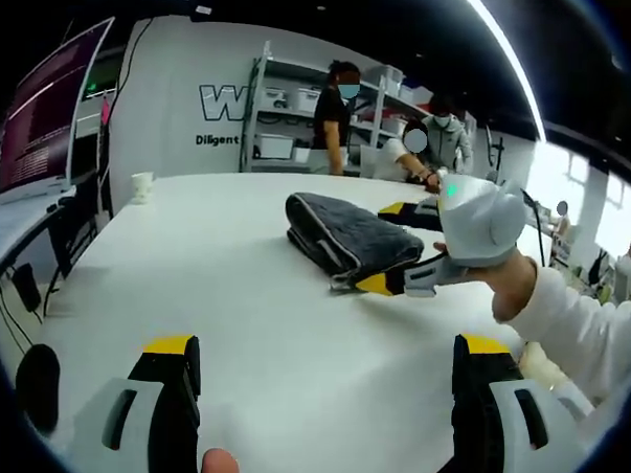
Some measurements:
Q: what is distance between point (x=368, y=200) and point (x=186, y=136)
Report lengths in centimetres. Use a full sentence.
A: Point (x=368, y=200) and point (x=186, y=136) sit about 234.7cm from each other.
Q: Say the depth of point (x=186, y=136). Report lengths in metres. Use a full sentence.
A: The estimated depth of point (x=186, y=136) from the camera is 2.064m.
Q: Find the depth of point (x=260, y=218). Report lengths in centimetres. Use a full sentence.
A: Point (x=260, y=218) appears at a camera distance of 49.2cm.
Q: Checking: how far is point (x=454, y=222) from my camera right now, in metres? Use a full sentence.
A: The depth of point (x=454, y=222) is 0.147m.
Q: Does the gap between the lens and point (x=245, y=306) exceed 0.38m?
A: no
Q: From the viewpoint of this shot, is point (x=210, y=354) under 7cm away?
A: no
